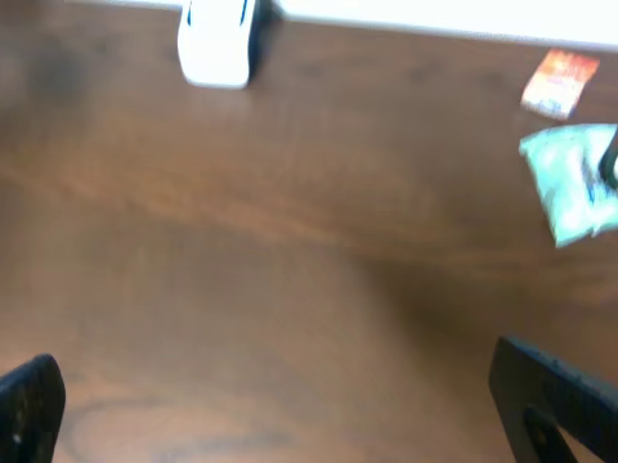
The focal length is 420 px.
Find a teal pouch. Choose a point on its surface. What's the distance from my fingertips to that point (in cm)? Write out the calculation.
Where the fingertips would meet: pixel (265, 382), depth: about 9.5 cm
Teal pouch: pixel (563, 149), depth: about 41.1 cm
Forward = object depth - fingertip depth = 41.1 - 9.5 = 31.6 cm
Right of the fingertips: about 29.5 cm
Down from the fingertips: about -11.4 cm
Total distance = sqrt(forward^2 + right^2 + down^2) = sqrt(31.6^2 + 29.5^2 + (-11.4)^2) = 44.7 cm
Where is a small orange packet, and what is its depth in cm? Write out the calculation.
Position in the image: (567, 70)
Opposite edges: (540, 113), (575, 54)
Apparent size = sqrt((575 - 540)^2 + (113 - 54)^2) = 69 px
Physical size: about 8.1 cm
Depth = focal length * physical size / apparent size = 420 * 8.1 / 69 = 49.3 cm
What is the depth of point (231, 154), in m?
0.489
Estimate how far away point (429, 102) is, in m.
0.499
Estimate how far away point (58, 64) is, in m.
0.594
